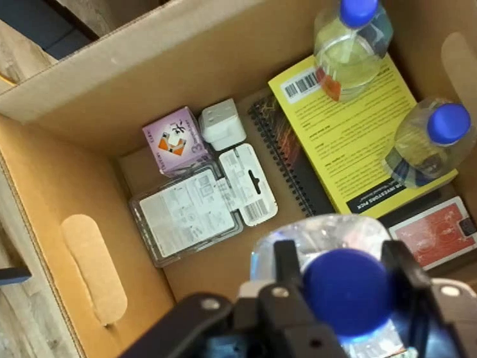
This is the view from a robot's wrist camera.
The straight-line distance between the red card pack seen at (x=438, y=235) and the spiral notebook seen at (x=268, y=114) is 0.258m.
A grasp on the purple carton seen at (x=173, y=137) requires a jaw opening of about 0.060m.
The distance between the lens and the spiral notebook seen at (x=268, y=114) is 0.599m.
